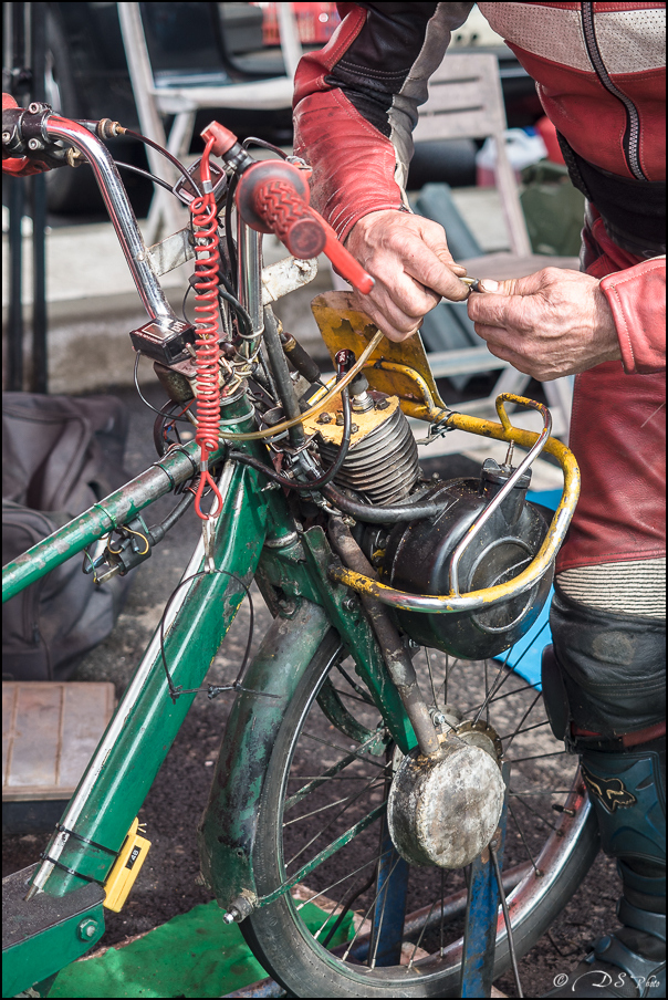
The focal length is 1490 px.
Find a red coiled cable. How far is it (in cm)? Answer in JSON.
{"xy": [207, 331], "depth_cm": 154.4}
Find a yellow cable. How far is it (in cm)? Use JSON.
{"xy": [315, 406], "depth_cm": 168.7}
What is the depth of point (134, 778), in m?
1.72
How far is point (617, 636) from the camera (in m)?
1.91
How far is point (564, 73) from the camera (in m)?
1.80
